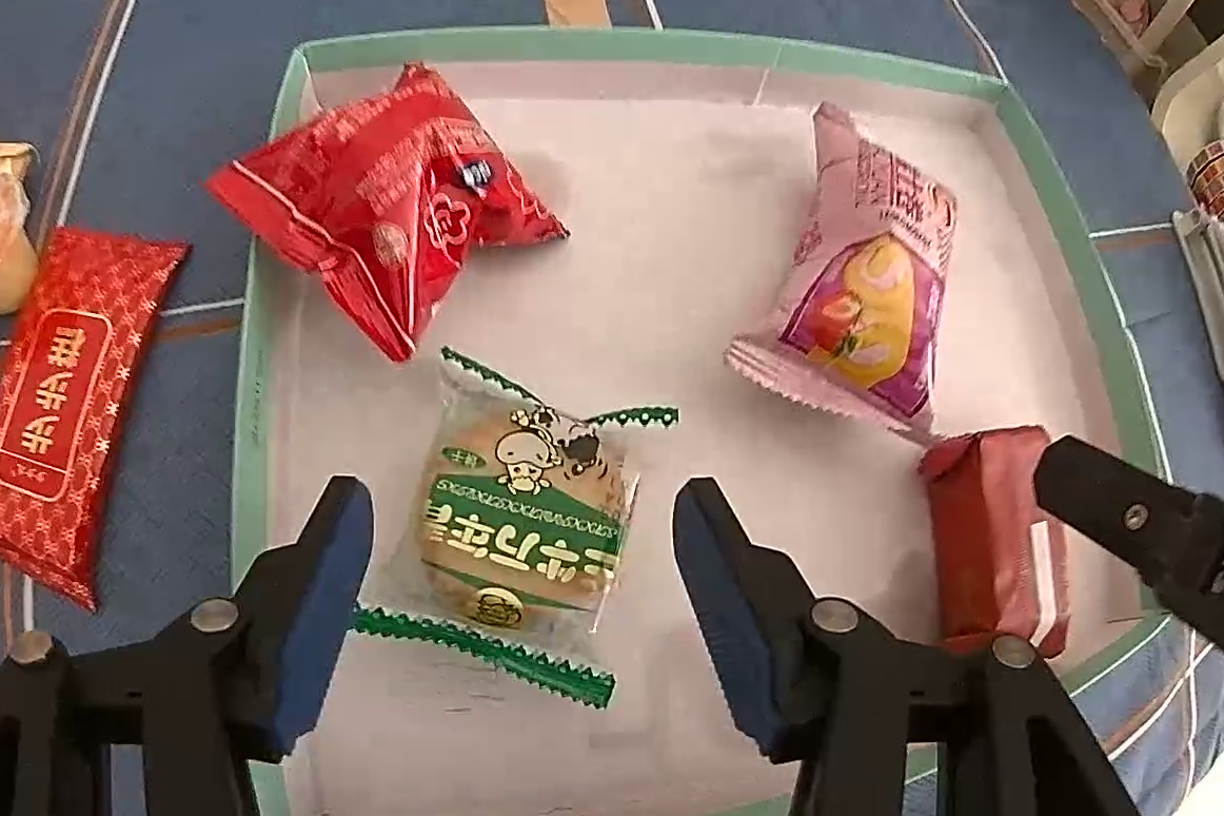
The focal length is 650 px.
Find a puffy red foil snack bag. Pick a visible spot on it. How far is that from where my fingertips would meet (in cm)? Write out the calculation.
Where the fingertips would meet: at (516, 495), depth ≈ 13.1 cm
Puffy red foil snack bag: at (377, 198), depth ≈ 14.3 cm
Ahead = object depth − fingertip depth = 14.3 − 13.1 = 1.2 cm
Right of the fingertips ≈ -3.2 cm
Down from the fingertips ≈ -6.4 cm
Total distance = √(ahead² + right² + down²) = √(1.2² + (-3.2)² + (-6.4)²) = 7.3 cm
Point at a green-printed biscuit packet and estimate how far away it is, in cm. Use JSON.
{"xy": [507, 565], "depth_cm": 13.4}
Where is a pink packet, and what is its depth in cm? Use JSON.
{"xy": [846, 341], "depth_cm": 15.0}
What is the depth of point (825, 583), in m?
0.156
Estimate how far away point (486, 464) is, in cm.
14.6
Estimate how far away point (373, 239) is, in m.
0.146
